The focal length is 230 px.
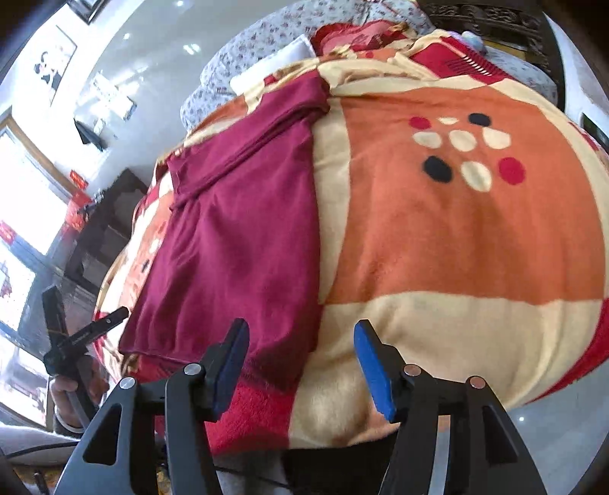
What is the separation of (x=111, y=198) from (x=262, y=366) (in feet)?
6.915

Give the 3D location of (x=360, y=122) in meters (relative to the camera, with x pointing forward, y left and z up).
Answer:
(0.256, -0.078, 0.182)

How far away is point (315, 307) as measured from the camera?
0.527 feet

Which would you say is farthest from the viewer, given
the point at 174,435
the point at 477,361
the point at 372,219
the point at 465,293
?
the point at 372,219

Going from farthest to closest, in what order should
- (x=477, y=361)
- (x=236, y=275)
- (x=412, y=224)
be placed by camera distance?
1. (x=236, y=275)
2. (x=412, y=224)
3. (x=477, y=361)

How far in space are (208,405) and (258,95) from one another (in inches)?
29.45

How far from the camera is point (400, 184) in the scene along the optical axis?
0.578 ft

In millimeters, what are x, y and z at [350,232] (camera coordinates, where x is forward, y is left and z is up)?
(187, -41, 24)

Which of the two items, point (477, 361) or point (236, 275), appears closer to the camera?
point (477, 361)

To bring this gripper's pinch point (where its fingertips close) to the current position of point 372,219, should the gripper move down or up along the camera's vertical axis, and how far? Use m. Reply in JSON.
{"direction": "up", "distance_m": 0.071}

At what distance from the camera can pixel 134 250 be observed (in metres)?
0.495

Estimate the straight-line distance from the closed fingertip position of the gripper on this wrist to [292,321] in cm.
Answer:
2.1

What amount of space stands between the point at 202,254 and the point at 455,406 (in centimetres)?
28.2

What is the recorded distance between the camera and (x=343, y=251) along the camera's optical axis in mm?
181

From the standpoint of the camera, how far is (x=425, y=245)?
140 millimetres

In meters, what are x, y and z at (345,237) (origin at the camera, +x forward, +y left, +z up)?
(0.187, -0.037, 0.020)

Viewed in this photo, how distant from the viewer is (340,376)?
134mm

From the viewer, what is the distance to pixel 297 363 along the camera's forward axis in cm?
14.0

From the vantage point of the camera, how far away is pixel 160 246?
1.308 ft

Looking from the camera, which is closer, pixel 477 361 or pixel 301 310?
pixel 477 361

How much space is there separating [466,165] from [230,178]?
0.315 meters

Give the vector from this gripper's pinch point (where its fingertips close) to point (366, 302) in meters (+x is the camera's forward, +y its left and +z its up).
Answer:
(0.017, -0.042, 0.010)

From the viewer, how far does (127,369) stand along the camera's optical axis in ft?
0.859

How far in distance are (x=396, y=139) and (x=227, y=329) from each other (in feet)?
0.843

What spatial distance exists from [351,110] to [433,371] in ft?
1.065

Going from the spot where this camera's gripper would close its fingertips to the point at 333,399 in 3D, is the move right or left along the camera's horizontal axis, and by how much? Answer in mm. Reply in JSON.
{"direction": "right", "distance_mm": 20}

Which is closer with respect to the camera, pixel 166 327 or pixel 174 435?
pixel 174 435
